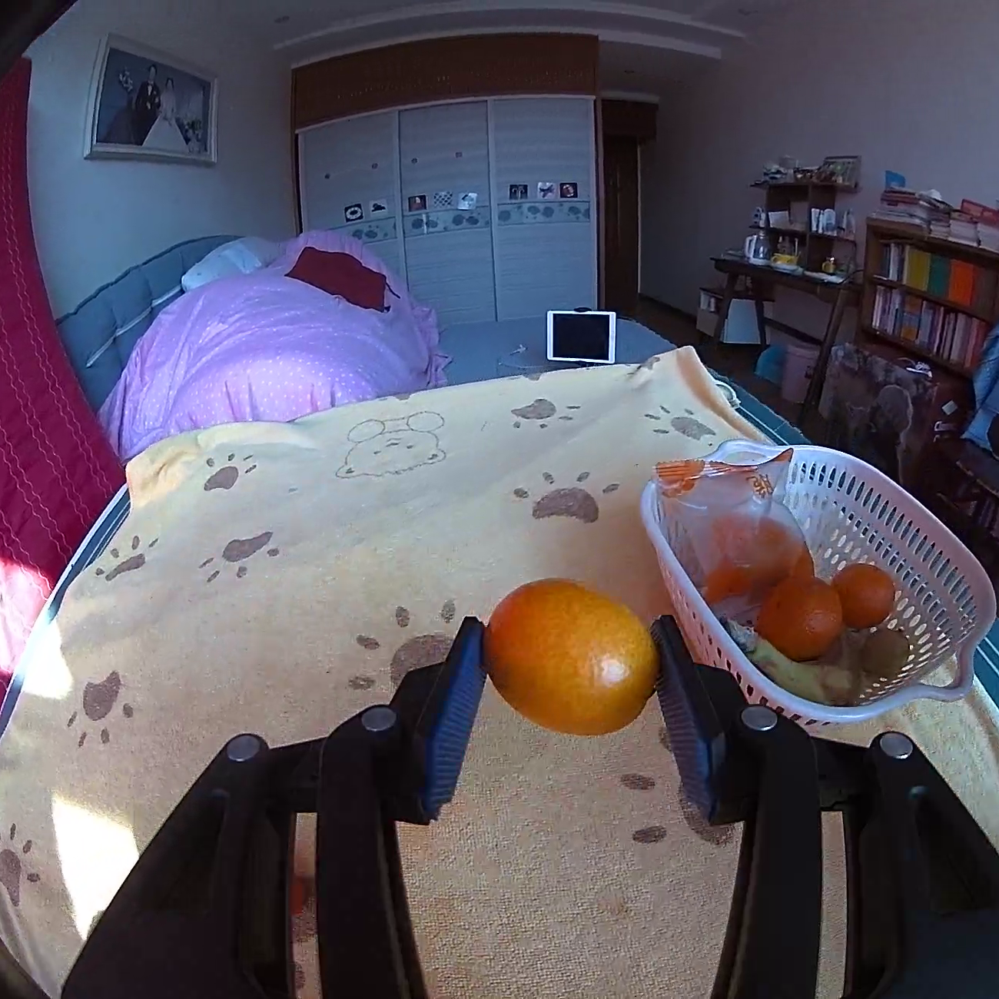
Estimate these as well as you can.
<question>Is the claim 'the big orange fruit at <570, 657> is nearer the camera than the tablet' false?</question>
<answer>no</answer>
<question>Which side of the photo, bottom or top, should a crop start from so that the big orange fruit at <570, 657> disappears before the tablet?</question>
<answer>bottom</answer>
